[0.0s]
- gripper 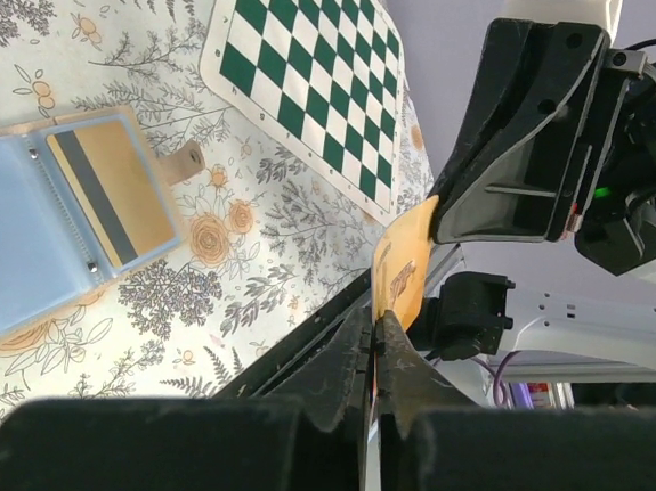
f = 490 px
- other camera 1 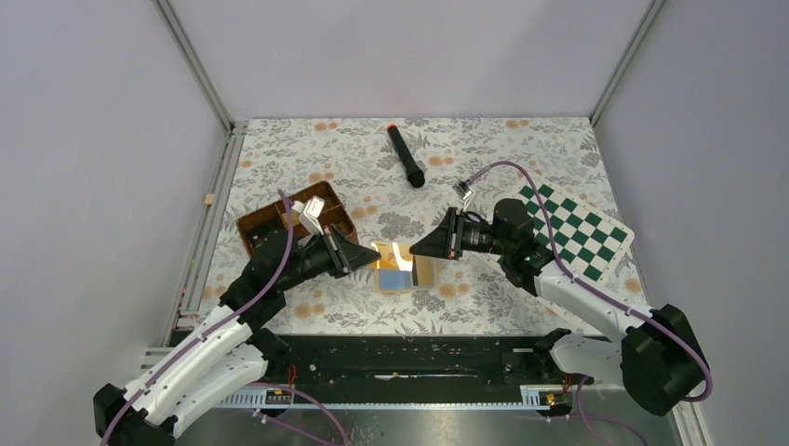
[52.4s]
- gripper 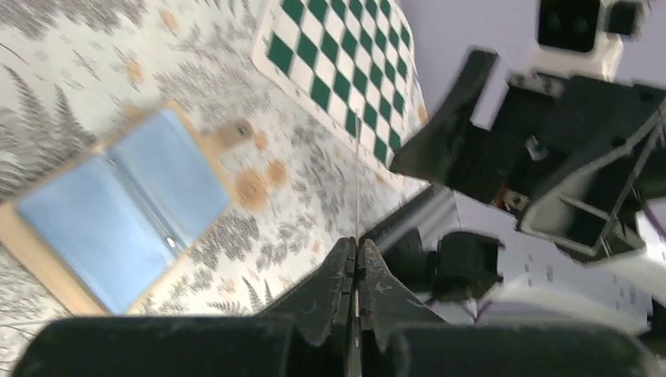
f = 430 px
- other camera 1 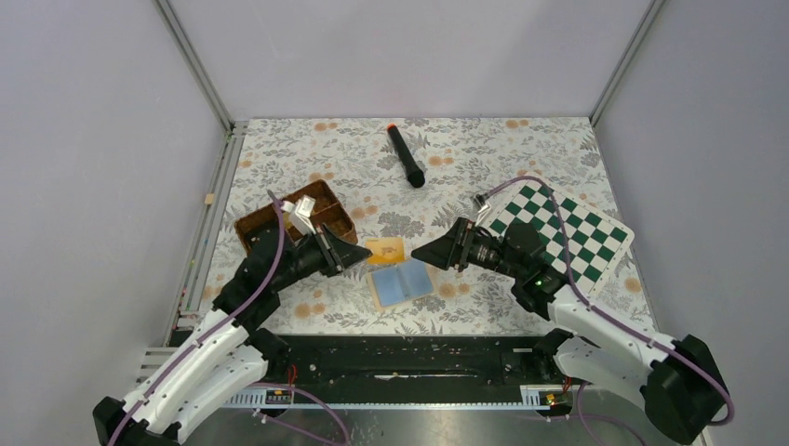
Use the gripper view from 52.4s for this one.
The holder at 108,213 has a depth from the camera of 12 in.
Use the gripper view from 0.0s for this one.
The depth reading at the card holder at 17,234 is 11 in.
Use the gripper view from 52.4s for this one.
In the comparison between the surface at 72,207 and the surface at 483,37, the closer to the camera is the surface at 72,207.
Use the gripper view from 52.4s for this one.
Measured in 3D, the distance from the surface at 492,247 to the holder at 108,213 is 16 in.
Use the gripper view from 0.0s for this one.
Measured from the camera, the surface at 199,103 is 16 in away.
